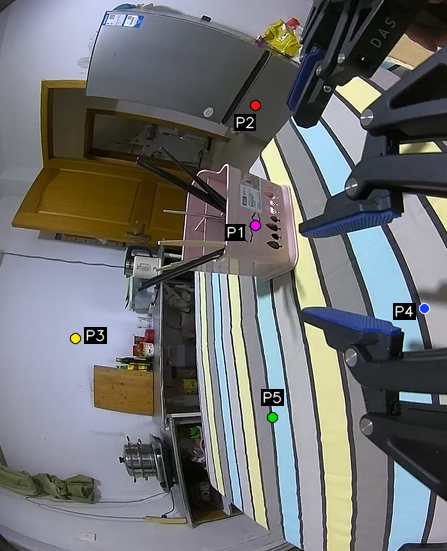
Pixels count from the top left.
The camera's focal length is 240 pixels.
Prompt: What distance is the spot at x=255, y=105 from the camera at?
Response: 96 centimetres

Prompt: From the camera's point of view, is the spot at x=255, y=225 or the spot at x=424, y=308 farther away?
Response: The spot at x=255, y=225

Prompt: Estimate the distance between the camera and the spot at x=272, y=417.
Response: 32 centimetres

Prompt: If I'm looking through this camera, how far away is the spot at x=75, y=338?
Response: 143 centimetres

